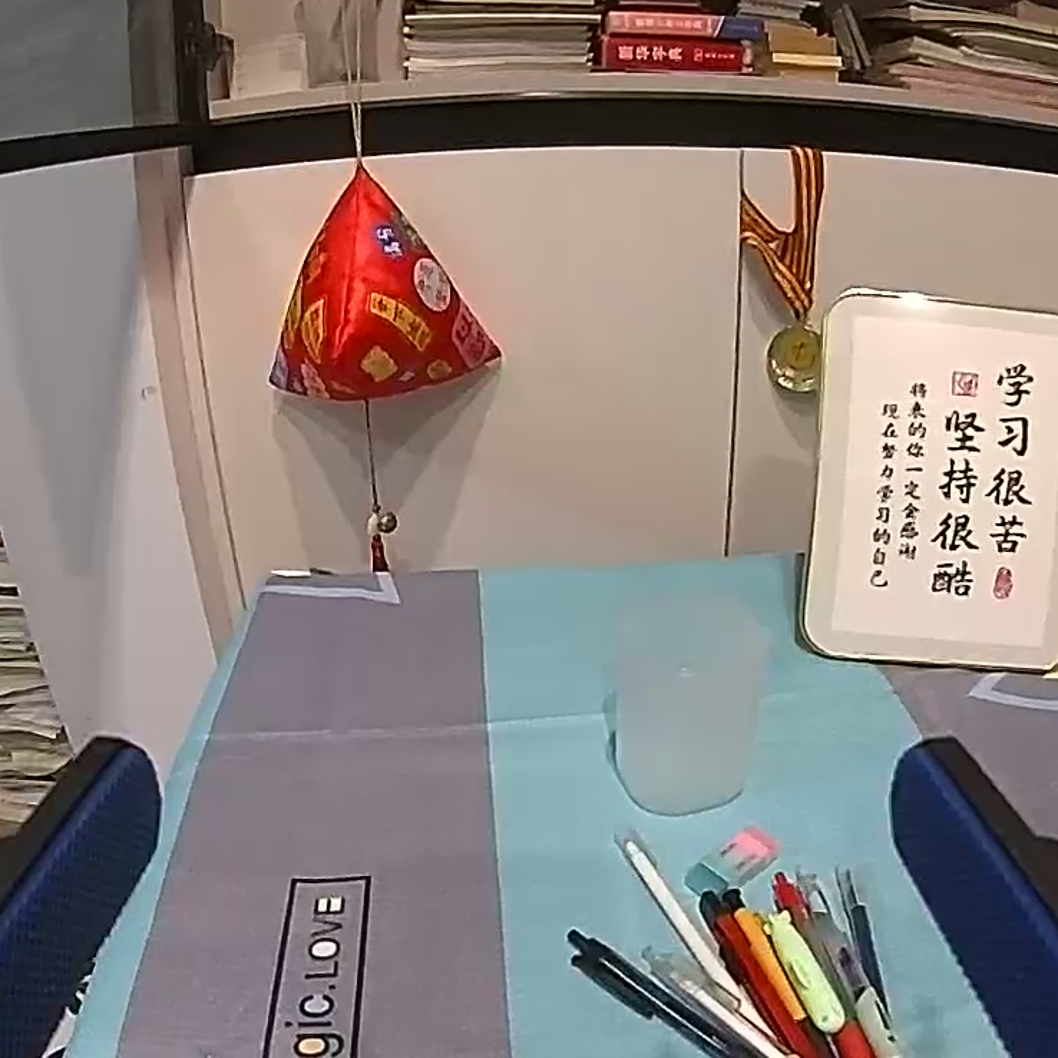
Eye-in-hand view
<question>distance from camera to the red ornament at (376, 318)? A rough figure will do.</question>
<answer>660 mm.</answer>
<question>Is the frosted plastic cup at (694, 655) more than 130 mm wide, edge to edge? True or false?</question>
<answer>False.</answer>
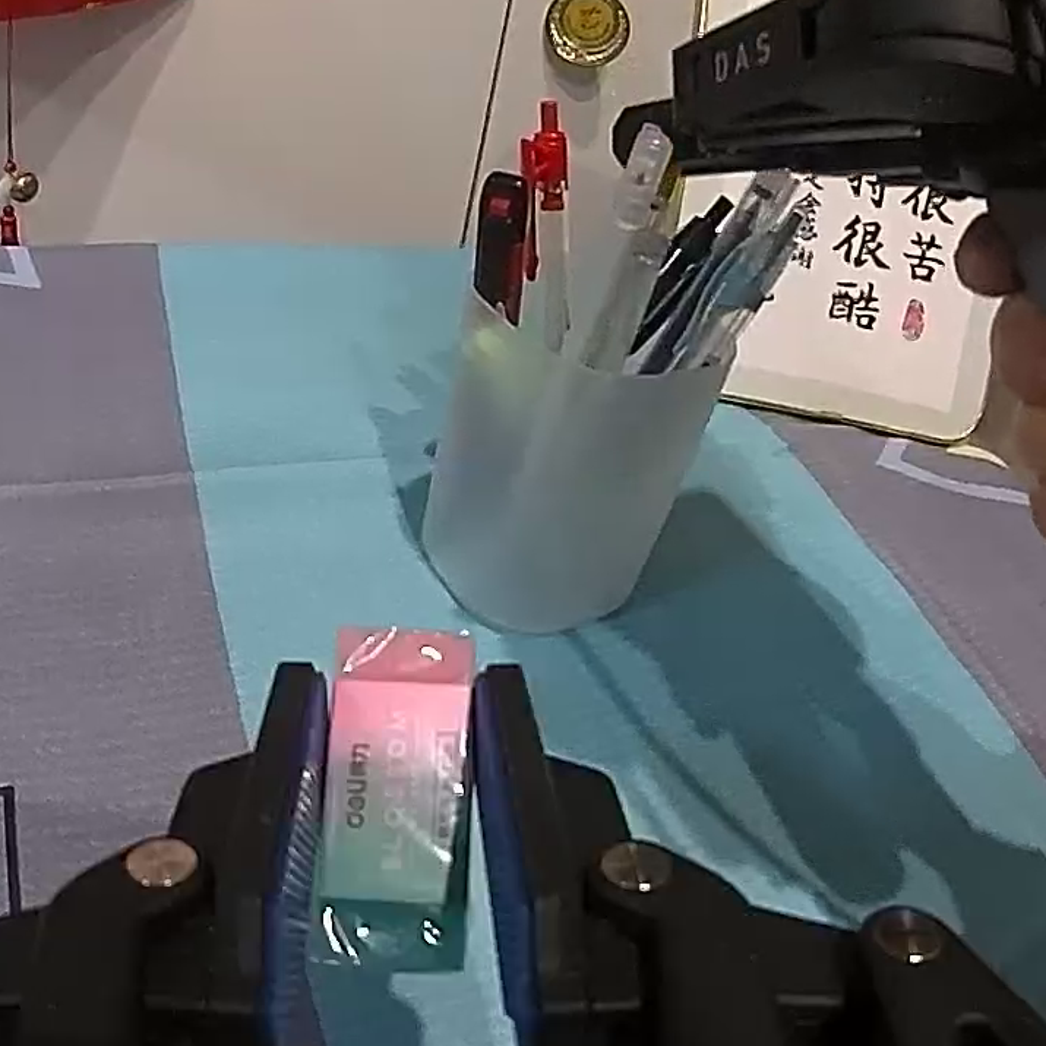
<question>distance from camera to the pen holder at (563, 465)? A rough figure will do.</question>
<answer>229 mm.</answer>
<question>Is the pen holder at (563, 465) more than 31 mm wide, edge to edge? True or false?</question>
<answer>True.</answer>
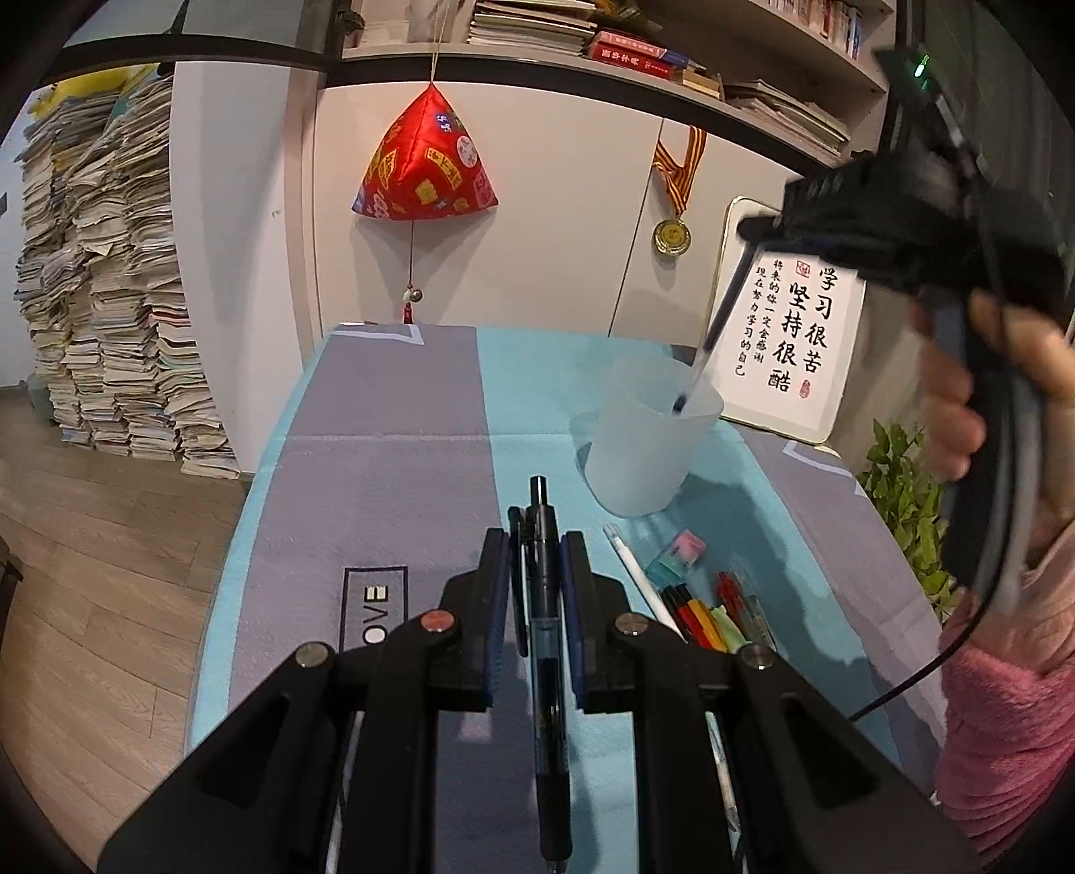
<question>distance from camera to the red ornament at (427, 171)? A rough figure will do.</question>
<answer>380 mm.</answer>
